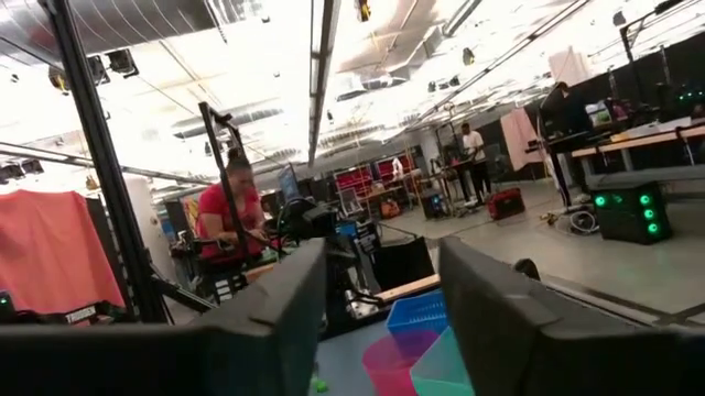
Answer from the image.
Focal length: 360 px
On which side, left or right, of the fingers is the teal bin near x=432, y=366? right
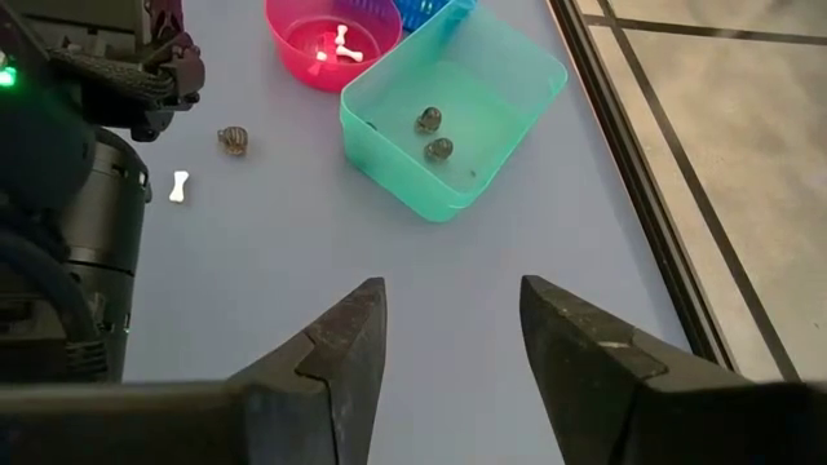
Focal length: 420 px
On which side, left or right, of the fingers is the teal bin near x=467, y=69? right
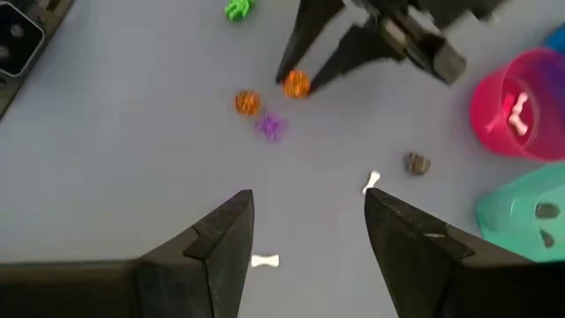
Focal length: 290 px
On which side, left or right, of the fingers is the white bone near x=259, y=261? left
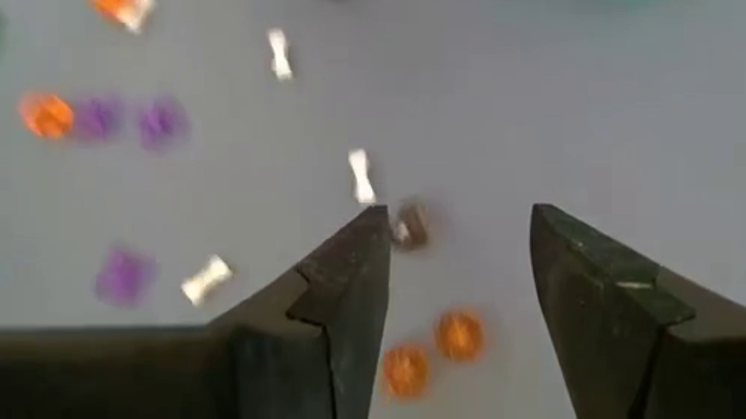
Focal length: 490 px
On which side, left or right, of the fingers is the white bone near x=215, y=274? left
